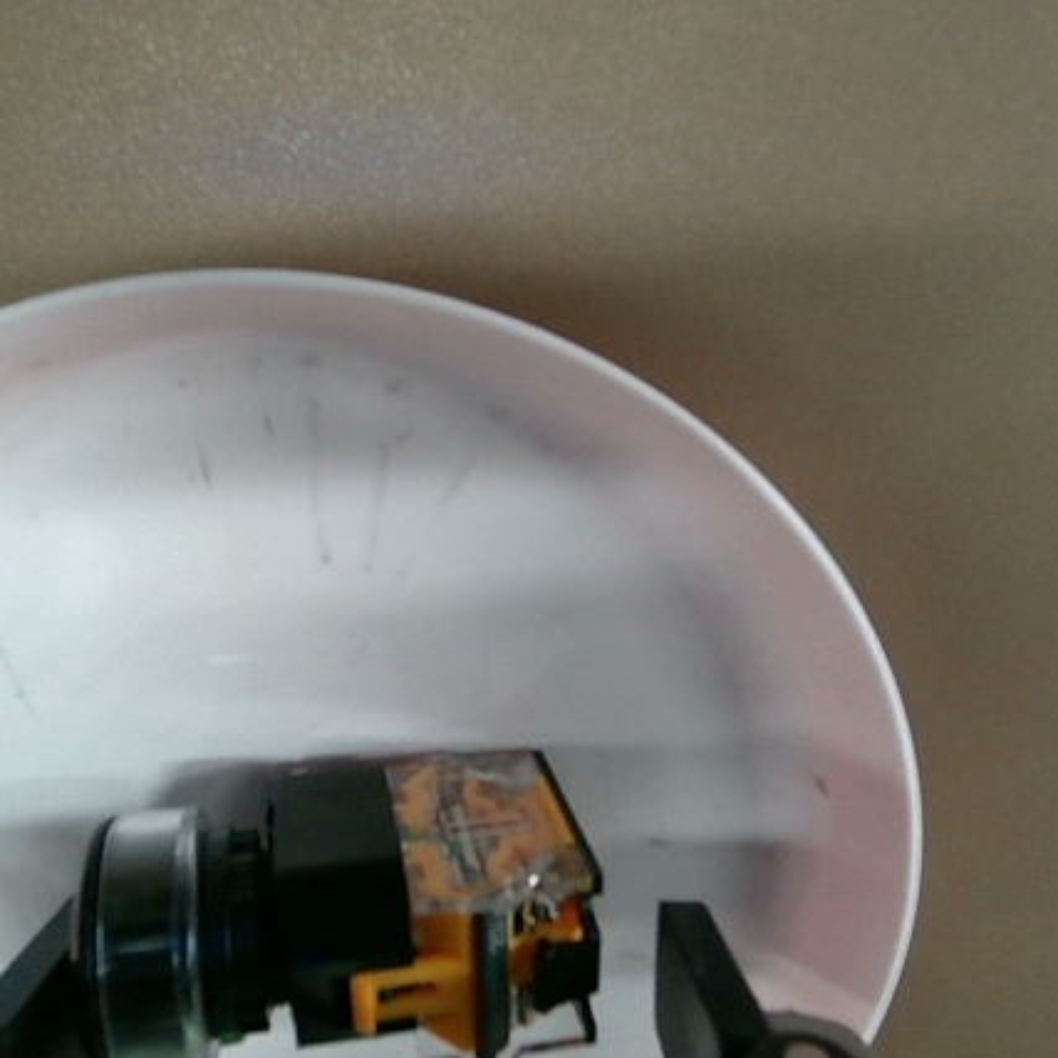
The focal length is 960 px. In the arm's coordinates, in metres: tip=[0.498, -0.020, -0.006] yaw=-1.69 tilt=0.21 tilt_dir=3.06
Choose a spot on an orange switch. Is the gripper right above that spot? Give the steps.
Orange switch: at (333, 935)
Spot straight below the gripper: (398, 928)
Offset right in the picture ≈ -0.006 m
Offset up in the picture ≈ 0.027 m
Picture right, in the arm's axes = (cos(yaw), sin(yaw)) = (cos(-1.69), sin(-1.69)) = (-0.119, -0.993)
Picture up, in the arm's axes = (-sin(yaw), cos(yaw)) = (0.993, -0.119)
Move = offset right × picture right + offset up × picture up = -0.006 × (-0.119, -0.993) + 0.027 × (0.993, -0.119) = (0.028, 0.003) m
Goal = tip + move = (0.498, -0.020) + (0.028, 0.003) = (0.526, -0.017) m
Distance to move = √(0.028² + 0.003²) = 0.028 m
Lined up (within 0.02 m)? 0.028 ≥ 0.02, so no
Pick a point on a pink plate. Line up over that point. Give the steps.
Pink plate: at (283, 526)
Spot straight below the gripper: (398, 928)
Offset right in the picture ≈ -0.014 m
Offset up in the picture ≈ 0.073 m
Picture right, in the arm's axes = (cos(yaw), sin(yaw)) = (cos(-1.69), sin(-1.69)) = (-0.119, -0.993)
Picture up, in the arm's axes = (-sin(yaw), cos(yaw)) = (0.993, -0.119)
Move = offset right × picture right + offset up × picture up = -0.014 × (-0.119, -0.993) + 0.073 × (0.993, -0.119) = (0.074, 0.005) m
Goal = tip + move = (0.498, -0.020) + (0.074, 0.005) = (0.572, -0.015) m
Distance to move = √(0.074² + 0.005²) = 0.074 m
Lined up to begin with (within 0.02 m)? 0.074 ≥ 0.02, so no
